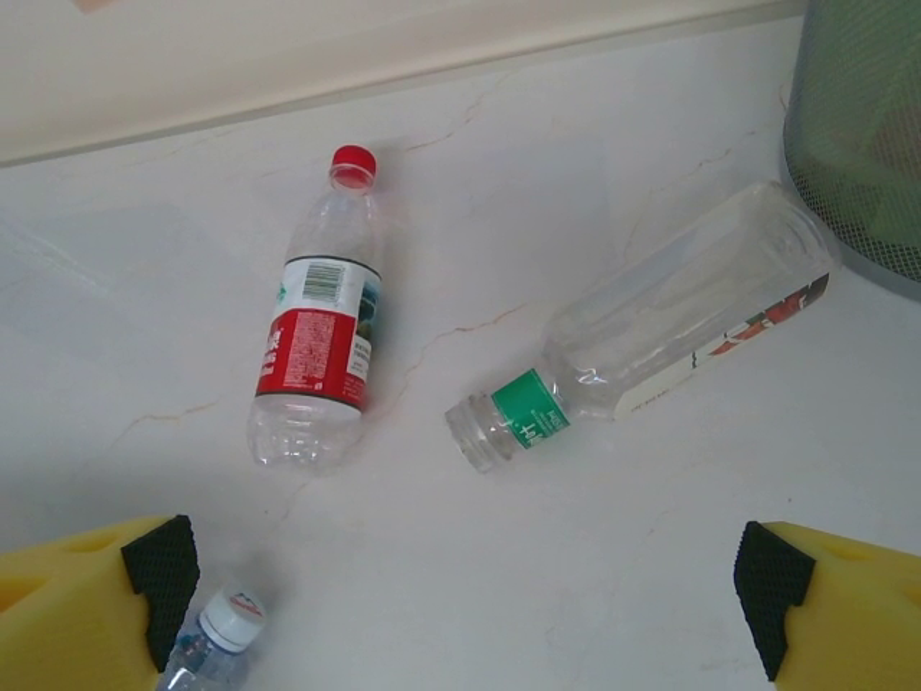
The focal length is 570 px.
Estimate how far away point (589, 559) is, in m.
0.29
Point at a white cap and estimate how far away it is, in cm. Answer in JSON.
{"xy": [232, 619], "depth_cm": 31.7}
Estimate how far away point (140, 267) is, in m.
0.49
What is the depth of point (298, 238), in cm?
37.2
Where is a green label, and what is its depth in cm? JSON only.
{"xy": [525, 403], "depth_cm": 28.5}
